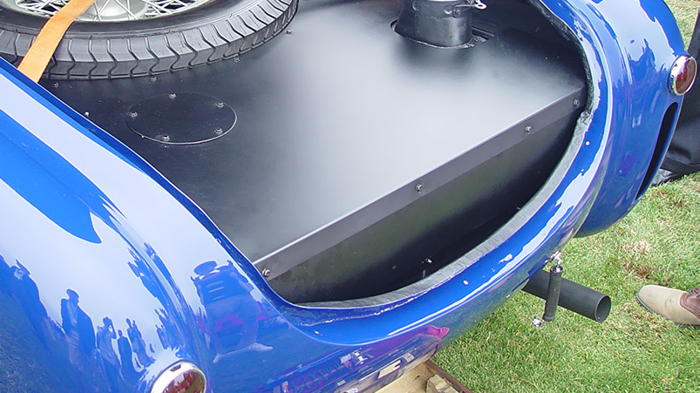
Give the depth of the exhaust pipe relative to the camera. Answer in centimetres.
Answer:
210 centimeters
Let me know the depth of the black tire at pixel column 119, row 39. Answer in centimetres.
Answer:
198 centimeters
